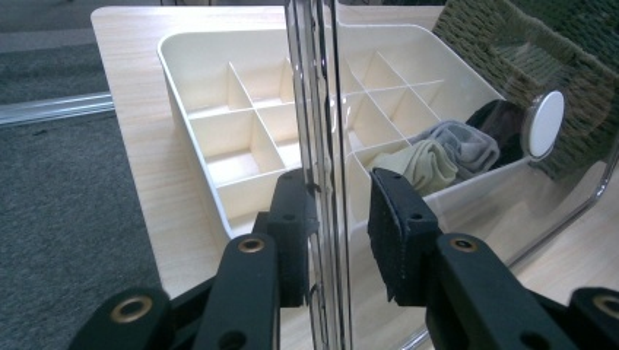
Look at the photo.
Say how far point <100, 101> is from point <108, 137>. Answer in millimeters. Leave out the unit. 155
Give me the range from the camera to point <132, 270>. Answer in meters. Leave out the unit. 0.802
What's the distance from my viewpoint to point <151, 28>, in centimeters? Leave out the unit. 36.6
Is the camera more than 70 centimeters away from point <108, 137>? yep
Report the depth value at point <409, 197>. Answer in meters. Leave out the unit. 0.086
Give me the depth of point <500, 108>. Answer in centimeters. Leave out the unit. 28.9
